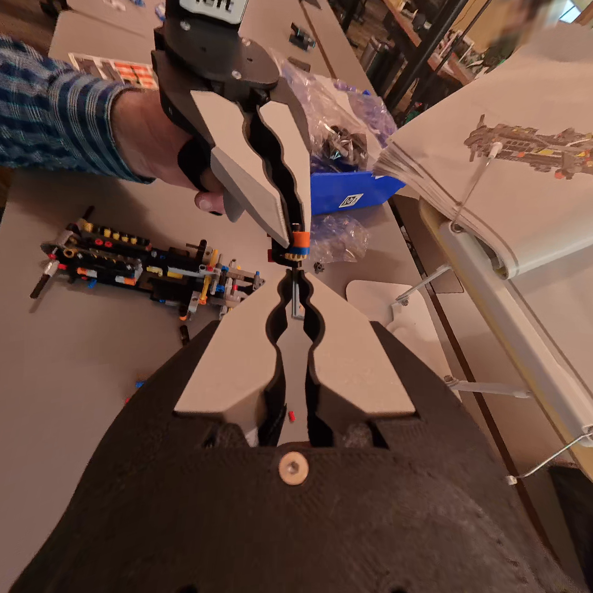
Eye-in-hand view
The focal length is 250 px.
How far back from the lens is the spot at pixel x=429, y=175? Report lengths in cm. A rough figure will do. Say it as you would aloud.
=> Twenty-seven centimetres.
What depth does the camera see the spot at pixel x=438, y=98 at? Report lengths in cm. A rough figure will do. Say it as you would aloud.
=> One hundred ninety-one centimetres.
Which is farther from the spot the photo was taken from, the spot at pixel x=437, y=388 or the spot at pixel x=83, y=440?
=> The spot at pixel x=83, y=440.
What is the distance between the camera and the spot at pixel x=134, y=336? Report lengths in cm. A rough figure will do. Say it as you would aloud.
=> Twenty-five centimetres.
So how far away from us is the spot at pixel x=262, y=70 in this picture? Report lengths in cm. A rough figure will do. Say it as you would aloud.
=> Seventeen centimetres.
